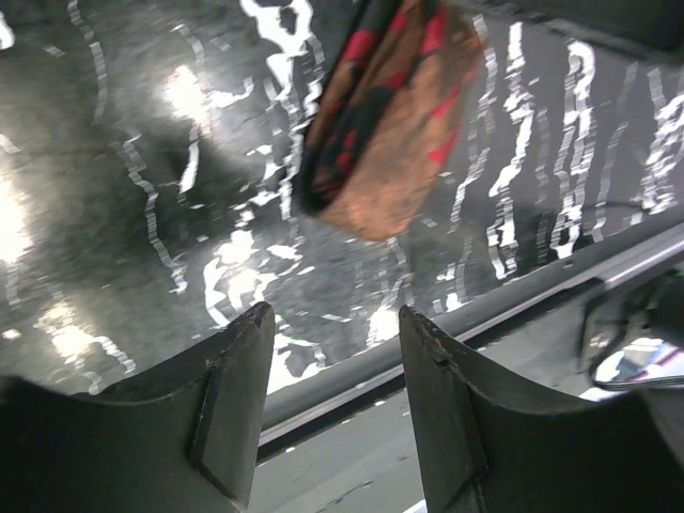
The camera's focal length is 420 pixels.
Prompt: Find out if the point at 633,250 is farther than 30 cm from the camera
Response: Yes.

Prompt: How far is the point at 633,250 to the point at 608,338? Measure in centimeters.
Response: 8.0 cm.

Prompt: At what distance from the camera does the point at 608,338 appear? Measure in centimeters.
Response: 36.2 cm.

Prompt: For this image, determine the depth of the point at 343,455. Measure in centimeters.
Response: 26.6 cm.

Prompt: How far from the camera would you say the point at 188,325 is? Measure in centimeters.
Response: 18.8 cm.

Prompt: Depth check: is the point at 20,25 in front of the point at 658,270 from the camera's point of view?
Response: Yes.

Prompt: Looking at this photo, what's the depth of the point at 264,95? Measure in centimeters.
Response: 16.8 cm.

